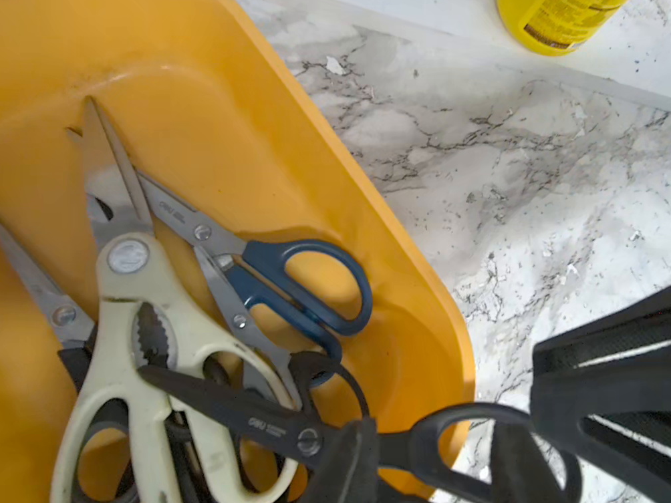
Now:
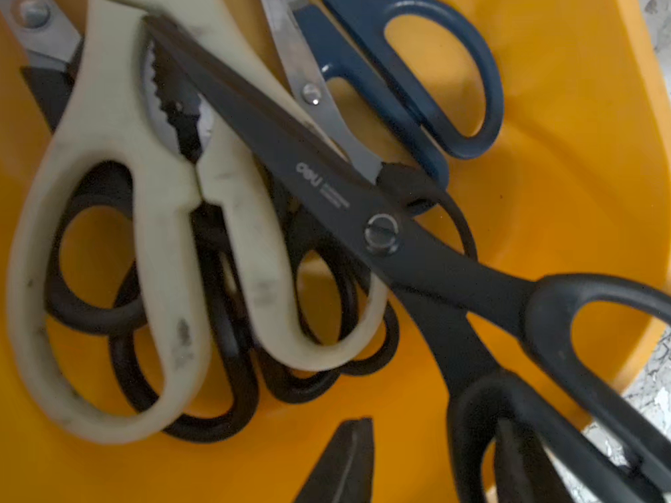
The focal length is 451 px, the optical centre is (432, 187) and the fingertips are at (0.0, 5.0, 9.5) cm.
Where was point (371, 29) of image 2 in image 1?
[275, 269]
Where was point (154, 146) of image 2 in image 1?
[142, 384]
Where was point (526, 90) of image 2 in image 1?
[381, 283]
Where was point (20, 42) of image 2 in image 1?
[57, 335]
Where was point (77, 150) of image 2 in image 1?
[93, 399]
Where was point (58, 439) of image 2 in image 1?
out of view
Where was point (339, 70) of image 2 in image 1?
[257, 299]
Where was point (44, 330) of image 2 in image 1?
out of view
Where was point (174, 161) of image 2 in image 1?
[154, 390]
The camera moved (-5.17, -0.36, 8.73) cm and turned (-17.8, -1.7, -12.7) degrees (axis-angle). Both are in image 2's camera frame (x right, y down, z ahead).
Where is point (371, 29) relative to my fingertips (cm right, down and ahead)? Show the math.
In image 1: (275, 269)
Lens distortion: small
With the camera's turn undone = (275, 269) rotated by (17.8, 1.7, 12.7) degrees = (291, 94)
Disparity in x = 291 - 371 = -80 px
Pixels from centre = 291 - 432 = -141 px
Depth = (focal length * move right - pixels from centre * move ahead) / disparity = (451 * (-5.17) - (-141) * 8.73) / (-80) = (-2331.67 - (-1230.93)) / (-80) = -1100.74 / (-80) = 13.8 cm
Right of the camera ≈ -1.9 cm
Down from the camera ≈ -4.5 cm
Offset = (right, down, depth) - fingertips = (-1.9, -4.5, 13.8) - (0.0, 5.0, 9.5) = (-1.9, -9.5, 4.3) cm
If I closed now, would that point be between the fingertips? no
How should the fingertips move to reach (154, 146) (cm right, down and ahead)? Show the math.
In image 1: (142, 384)
Lens distortion: small, but non-square pixels can throw off triangulation
Estimated depth ≈ 9.9 cm
Right of the camera = (x - centre x) * depth / focal length = (154 - 432) * 9.9 / 451 = -6.1 cm
Down from the camera = (y - centre y) * depth / focal length = (146 - 187) * 9.9 / 451 = -0.9 cm
Offset = (right, down, depth) - fingertips = (-6.1, -0.9, 9.9) - (0.0, 5.0, 9.5) = (-6.1, -5.9, 0.4) cm
If I closed now, would that point be between the fingertips? no
